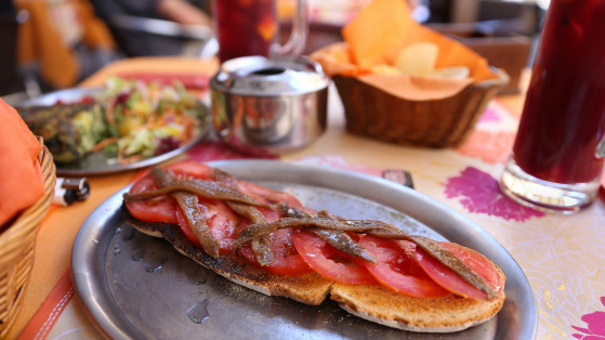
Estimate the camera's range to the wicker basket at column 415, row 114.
~49.2 cm
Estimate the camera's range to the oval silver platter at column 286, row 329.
~31.3 cm
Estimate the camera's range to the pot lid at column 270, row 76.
~47.0 cm
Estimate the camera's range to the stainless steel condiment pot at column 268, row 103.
~45.7 cm
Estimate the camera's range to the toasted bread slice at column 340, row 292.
~32.2 cm
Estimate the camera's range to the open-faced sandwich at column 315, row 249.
~33.4 cm
